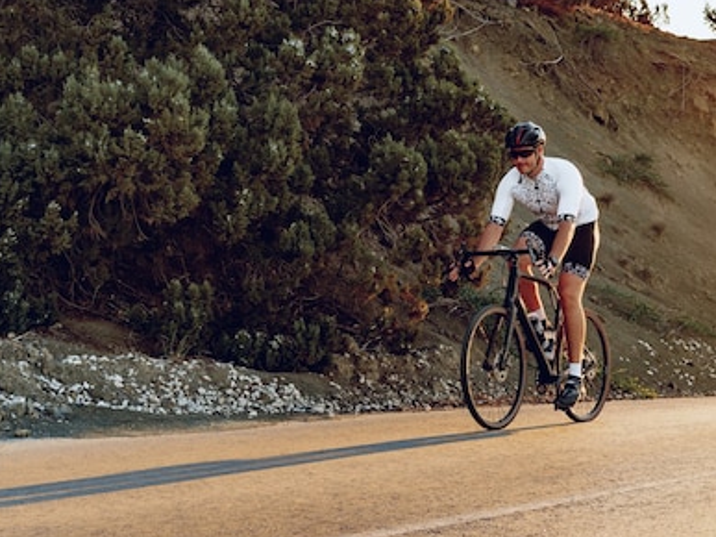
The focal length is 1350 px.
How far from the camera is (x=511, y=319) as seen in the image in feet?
33.5

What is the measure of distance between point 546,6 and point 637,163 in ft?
14.5

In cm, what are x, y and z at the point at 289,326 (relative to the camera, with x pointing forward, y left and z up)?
(1350, 68, -58)

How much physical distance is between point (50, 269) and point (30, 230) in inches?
36.0

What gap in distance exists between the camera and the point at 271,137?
1315 centimetres

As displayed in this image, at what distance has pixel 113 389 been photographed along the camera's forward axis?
1154 centimetres

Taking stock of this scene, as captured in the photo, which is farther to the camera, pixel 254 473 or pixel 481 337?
pixel 481 337

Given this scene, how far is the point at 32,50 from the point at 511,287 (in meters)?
5.47

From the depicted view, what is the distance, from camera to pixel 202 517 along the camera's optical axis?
20.4 feet

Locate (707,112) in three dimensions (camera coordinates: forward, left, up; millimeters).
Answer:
(35500, -9196, 4112)

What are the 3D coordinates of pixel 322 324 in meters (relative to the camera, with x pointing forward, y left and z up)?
(13.57, 0.35, -0.57)

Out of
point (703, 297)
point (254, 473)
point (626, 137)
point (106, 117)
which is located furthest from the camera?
point (626, 137)

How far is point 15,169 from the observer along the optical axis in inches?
481

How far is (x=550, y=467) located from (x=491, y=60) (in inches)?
889

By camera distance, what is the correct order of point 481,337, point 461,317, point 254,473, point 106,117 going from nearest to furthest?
point 254,473 < point 481,337 < point 106,117 < point 461,317

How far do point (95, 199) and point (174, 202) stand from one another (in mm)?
786

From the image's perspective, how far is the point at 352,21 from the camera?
14.6m

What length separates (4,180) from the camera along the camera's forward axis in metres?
12.1

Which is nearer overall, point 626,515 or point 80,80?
point 626,515

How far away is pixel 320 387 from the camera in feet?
43.3

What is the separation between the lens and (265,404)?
12264 mm

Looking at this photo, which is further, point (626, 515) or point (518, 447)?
point (518, 447)

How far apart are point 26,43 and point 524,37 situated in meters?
19.2
